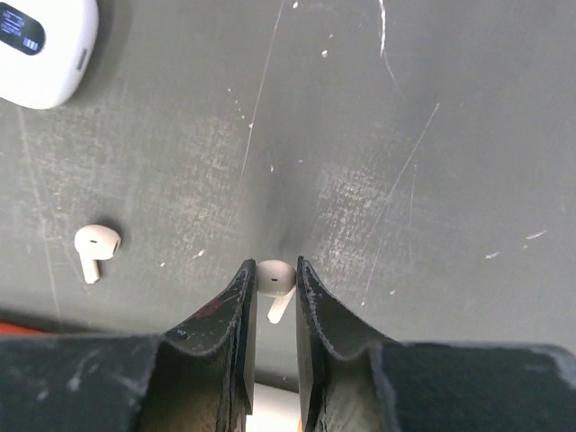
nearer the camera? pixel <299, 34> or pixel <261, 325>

pixel <299, 34>

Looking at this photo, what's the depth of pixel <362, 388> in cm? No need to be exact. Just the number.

4

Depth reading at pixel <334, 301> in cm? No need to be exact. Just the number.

10

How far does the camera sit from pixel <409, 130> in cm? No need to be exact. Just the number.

16

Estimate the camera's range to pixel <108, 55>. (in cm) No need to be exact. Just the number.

14

